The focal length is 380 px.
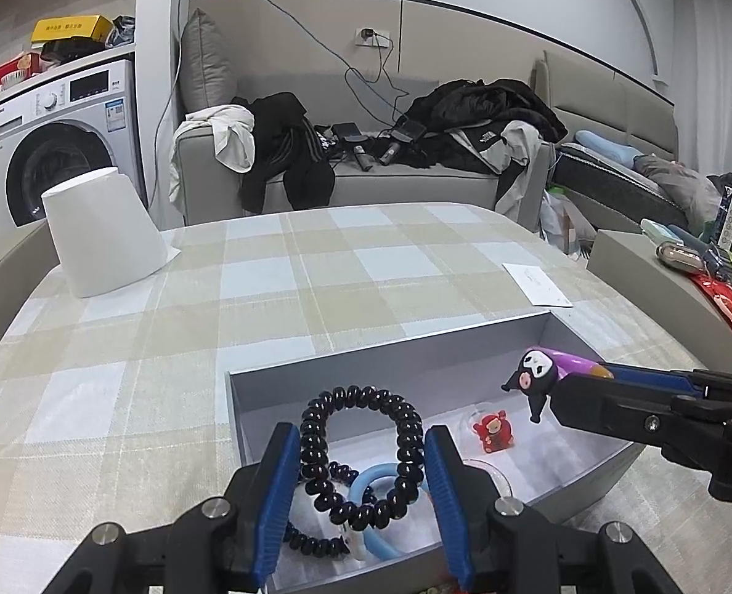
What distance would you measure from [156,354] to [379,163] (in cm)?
115.4

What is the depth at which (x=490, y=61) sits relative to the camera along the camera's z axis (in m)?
1.762

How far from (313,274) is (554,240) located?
4.883ft

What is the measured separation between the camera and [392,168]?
125.8cm

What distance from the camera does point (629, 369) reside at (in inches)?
5.54

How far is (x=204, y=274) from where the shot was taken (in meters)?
0.365

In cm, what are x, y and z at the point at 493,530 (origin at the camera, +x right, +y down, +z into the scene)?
(2.8, 4.9, 6.7)

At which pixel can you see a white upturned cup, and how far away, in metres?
(101, 232), 0.310 metres

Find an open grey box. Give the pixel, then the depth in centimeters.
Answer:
(390, 355), 17.8 centimeters

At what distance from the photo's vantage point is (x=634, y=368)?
0.142 m

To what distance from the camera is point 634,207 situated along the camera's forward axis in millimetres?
1489

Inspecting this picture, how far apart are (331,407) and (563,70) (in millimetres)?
2520

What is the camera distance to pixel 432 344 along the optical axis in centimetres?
18.5

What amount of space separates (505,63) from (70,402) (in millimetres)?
2366

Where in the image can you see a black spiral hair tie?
(357, 410)

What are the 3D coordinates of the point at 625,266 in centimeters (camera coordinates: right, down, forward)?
(32.2, -4.8, 39.2)

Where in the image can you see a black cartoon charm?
(535, 380)

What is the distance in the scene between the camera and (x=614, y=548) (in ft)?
0.171

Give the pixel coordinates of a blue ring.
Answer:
[374,474]

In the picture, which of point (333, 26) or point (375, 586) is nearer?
point (375, 586)

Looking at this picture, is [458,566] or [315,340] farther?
[315,340]

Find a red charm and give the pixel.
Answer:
(495,432)

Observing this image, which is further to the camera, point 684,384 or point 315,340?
point 315,340
